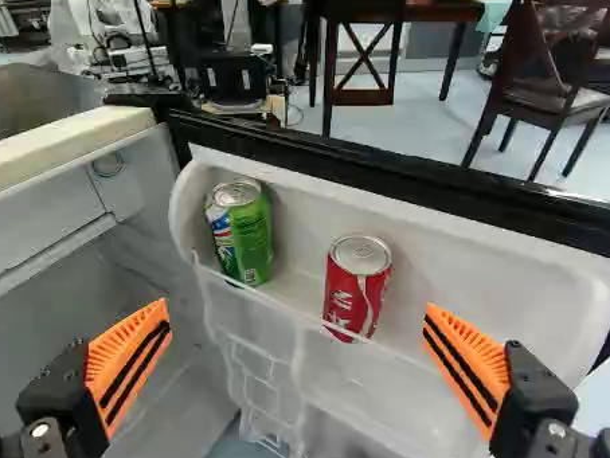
The photo places the red can at (x=355, y=290) at a depth of 0.270 m.
Relative to the camera, the green can at (x=243, y=238) sits at a depth of 0.322 m.
In this image, the depth of pixel (x=315, y=175) is roughly 0.299 m.
